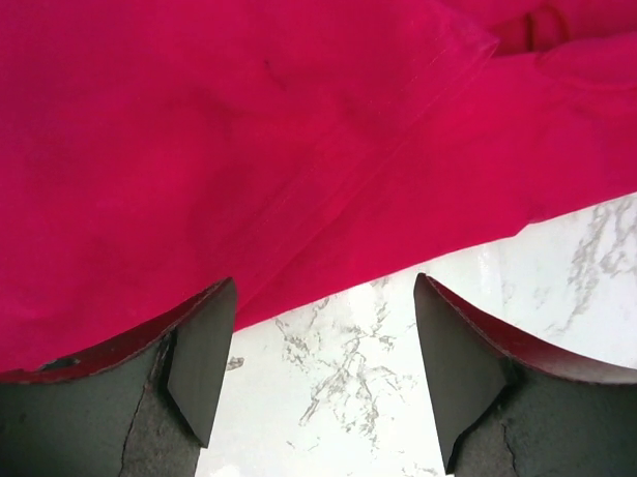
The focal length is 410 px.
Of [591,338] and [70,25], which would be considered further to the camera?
[591,338]

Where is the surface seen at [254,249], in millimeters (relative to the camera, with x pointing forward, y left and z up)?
(207, 32, -6)

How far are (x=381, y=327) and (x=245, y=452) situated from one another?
107 mm

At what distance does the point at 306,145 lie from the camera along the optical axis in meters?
0.200

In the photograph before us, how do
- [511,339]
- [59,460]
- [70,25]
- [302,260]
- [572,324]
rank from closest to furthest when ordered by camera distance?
[59,460], [511,339], [70,25], [302,260], [572,324]

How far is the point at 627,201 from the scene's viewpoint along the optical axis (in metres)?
0.258

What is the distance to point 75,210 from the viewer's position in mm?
183

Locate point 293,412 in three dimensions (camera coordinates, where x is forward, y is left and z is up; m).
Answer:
(0.235, 0.014, -0.101)

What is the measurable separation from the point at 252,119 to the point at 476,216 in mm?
133

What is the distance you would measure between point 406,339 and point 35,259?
19.5 cm

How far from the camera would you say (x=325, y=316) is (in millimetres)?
229

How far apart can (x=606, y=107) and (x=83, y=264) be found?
0.949ft

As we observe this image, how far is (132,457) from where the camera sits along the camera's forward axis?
73 millimetres

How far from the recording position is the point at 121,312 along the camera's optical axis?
19.1 cm

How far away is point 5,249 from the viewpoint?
17.7 cm

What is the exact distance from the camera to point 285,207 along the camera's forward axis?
0.205m

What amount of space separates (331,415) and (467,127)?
0.181 meters

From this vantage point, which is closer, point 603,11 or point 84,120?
point 84,120

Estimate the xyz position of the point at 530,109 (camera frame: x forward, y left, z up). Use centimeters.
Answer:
(21.7, -11.6, 7.1)

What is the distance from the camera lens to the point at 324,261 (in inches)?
8.56

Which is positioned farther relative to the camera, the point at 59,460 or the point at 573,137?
the point at 573,137

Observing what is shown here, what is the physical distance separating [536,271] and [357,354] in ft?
0.410

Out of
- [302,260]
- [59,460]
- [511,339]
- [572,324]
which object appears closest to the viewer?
[59,460]
